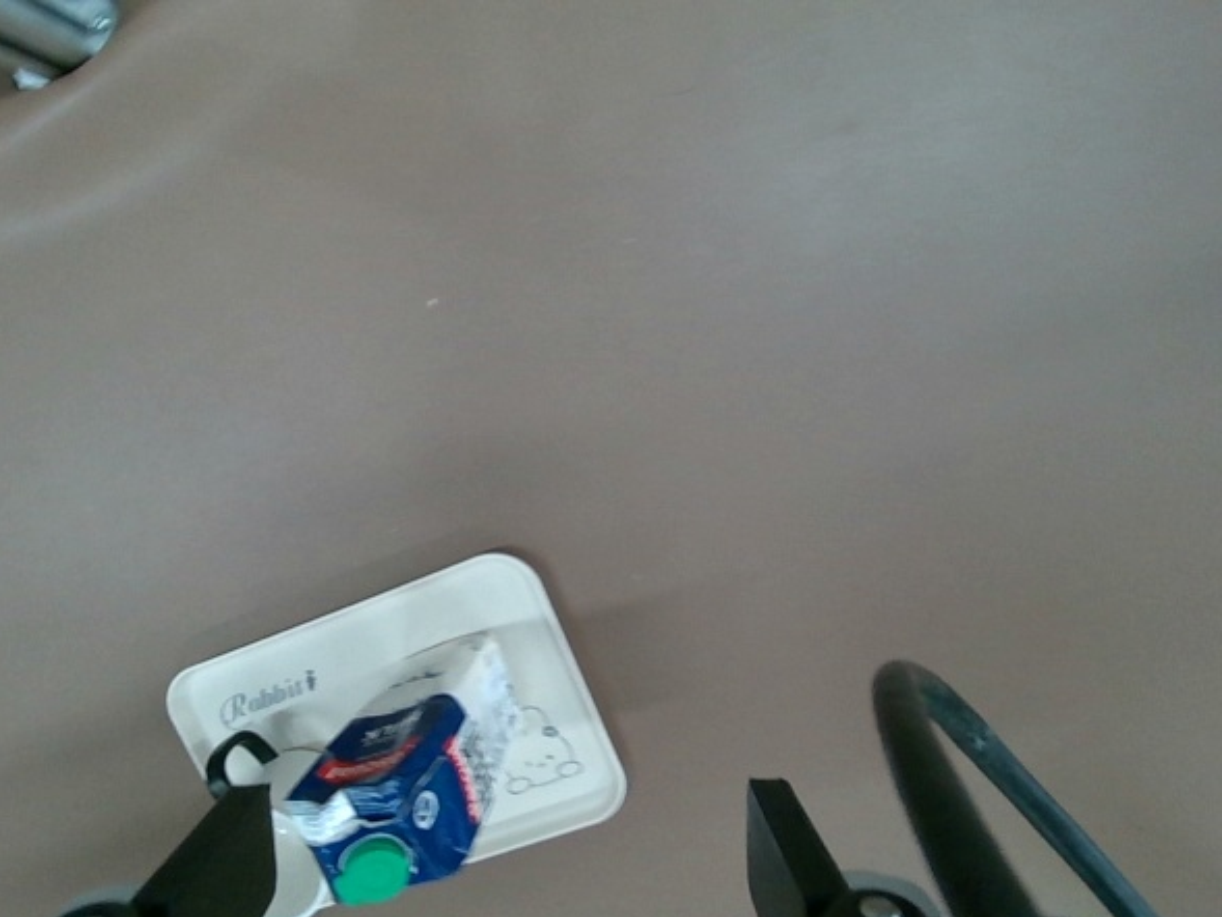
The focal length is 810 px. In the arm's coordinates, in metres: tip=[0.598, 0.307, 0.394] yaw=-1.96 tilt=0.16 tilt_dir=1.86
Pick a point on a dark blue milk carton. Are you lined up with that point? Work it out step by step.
Dark blue milk carton: at (389, 810)
Spot straight below the gripper: (611, 467)
Error right in the image: about -0.095 m
Error up in the image: about -0.131 m
Image right, in the arm's axes = (cos(yaw), sin(yaw)) = (cos(-1.96), sin(-1.96)) = (-0.379, -0.925)
Image up, in the arm's axes = (-sin(yaw), cos(yaw)) = (0.925, -0.379)
Move = error right * image right + error up * image up = -0.095 * (-0.379, -0.925) + (-0.131) * (0.925, -0.379) = (-0.085, 0.138) m
Target = tip + move = (0.598, 0.307) + (-0.085, 0.138) = (0.513, 0.445) m
Distance to move = sqrt((-0.085)^2 + 0.138^2) = 0.162 m
Lined up (within 0.02 m)? 0.162 >= 0.02, so no
